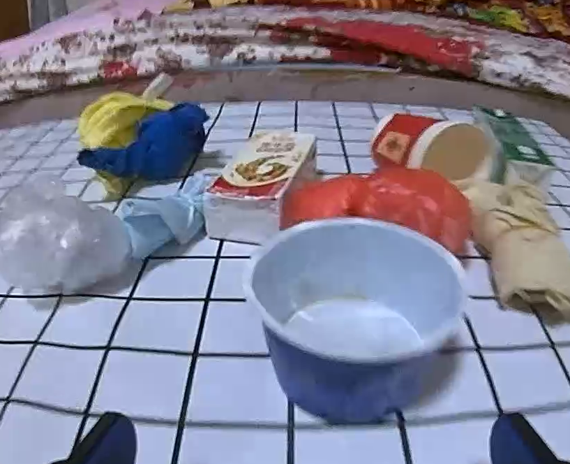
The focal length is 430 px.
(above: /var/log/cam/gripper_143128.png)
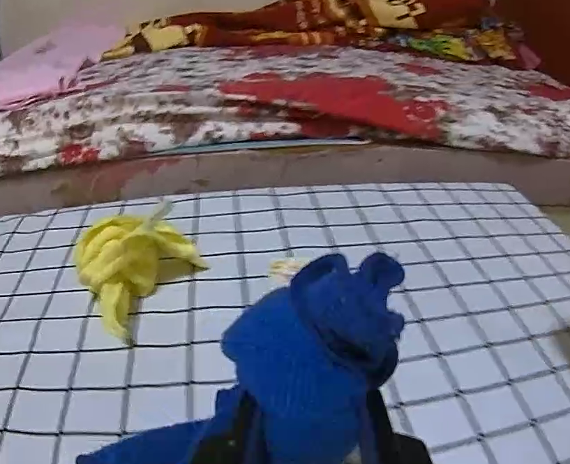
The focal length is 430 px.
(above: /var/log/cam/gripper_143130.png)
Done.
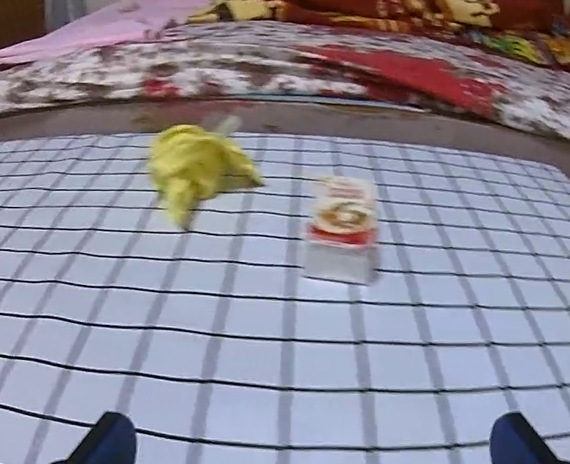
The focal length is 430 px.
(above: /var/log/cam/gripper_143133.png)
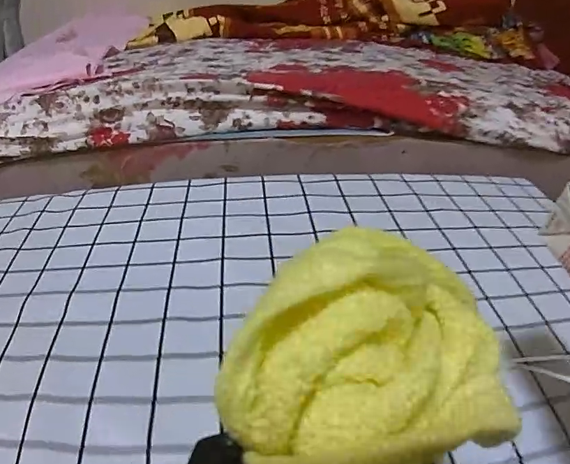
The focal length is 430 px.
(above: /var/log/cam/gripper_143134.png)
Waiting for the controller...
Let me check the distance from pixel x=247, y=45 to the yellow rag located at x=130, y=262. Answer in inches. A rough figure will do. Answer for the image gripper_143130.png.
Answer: 43
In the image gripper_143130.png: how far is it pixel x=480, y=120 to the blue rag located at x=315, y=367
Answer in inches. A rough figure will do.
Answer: 25
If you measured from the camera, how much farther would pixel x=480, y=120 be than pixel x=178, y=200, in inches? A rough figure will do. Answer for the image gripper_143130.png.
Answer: 5
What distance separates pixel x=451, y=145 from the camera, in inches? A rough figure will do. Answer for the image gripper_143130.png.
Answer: 24
